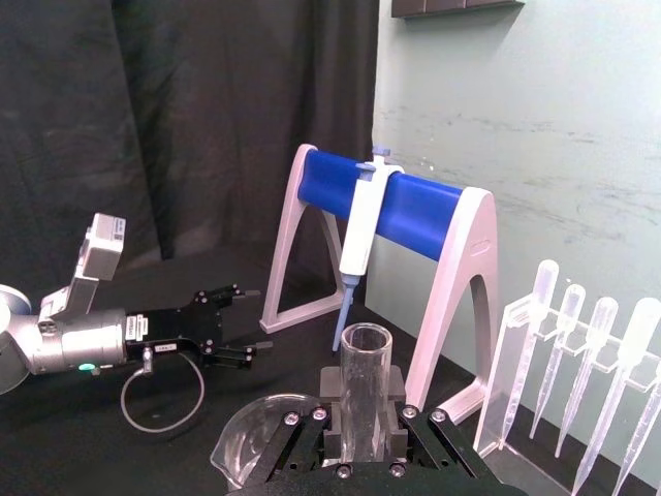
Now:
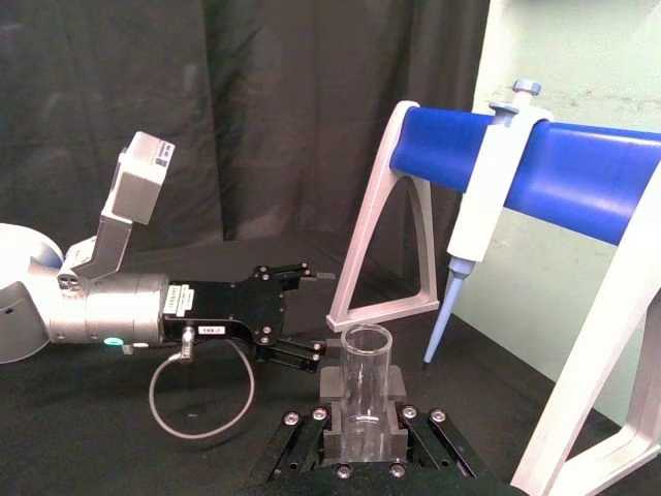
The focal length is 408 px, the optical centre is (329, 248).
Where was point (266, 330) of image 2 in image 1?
[209, 342]
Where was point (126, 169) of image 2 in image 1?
[93, 245]
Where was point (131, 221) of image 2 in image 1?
[98, 279]
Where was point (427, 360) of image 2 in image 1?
[334, 349]
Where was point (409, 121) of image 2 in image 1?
[309, 161]
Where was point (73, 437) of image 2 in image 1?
[57, 448]
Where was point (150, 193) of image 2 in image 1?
[113, 259]
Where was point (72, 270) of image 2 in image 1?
[50, 317]
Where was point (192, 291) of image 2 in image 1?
[146, 319]
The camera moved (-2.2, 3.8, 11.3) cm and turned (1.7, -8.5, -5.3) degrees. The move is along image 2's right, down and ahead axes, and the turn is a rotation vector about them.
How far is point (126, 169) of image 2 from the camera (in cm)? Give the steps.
In image 1: (93, 245)
Lens distortion: small
Without the rotation = (93, 245) rotated by (-1.7, 8.5, 5.3) degrees = (169, 239)
Disparity in y = 239 - 169 = 70 px
Pixels from centre = 239 - 248 = -9 px
Depth = (focal length · move down - pixels from centre · move ahead) / disparity = (408 · 3.8 - (-9) · 11.3) / 70 = (1550.4 - (-101.7)) / 70 = 1652.1 / 70 = 23.6 cm
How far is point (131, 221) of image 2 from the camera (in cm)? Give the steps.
In image 1: (98, 279)
Lens distortion: small
Without the rotation = (98, 279) rotated by (-1.7, 8.5, 5.3) degrees = (170, 271)
Disparity in y = 271 - 221 = 50 px
Pixels from centre = 271 - 248 = 23 px
Depth = (focal length · move down - pixels from centre · move ahead) / disparity = (408 · 3.8 - 23 · 11.3) / 50 = (1550.4 - 259.9) / 50 = 1290.5 / 50 = 25.8 cm
